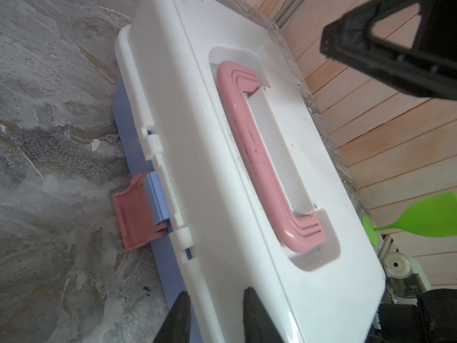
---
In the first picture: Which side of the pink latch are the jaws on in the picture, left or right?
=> right
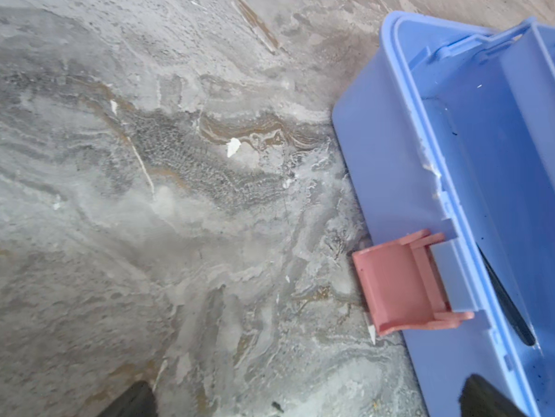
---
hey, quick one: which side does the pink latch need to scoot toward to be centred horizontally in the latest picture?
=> left
